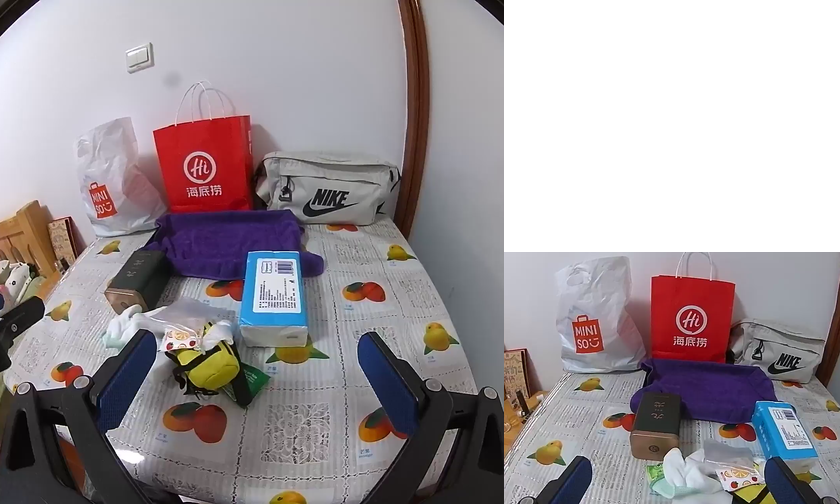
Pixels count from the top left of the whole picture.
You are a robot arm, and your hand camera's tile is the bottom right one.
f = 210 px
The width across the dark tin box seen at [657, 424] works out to 7.5 cm.
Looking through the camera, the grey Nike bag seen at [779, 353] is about 56.8 cm away.
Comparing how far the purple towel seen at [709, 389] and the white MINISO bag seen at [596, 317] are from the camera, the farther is the purple towel.
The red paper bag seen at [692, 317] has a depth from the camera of 53.1 cm.
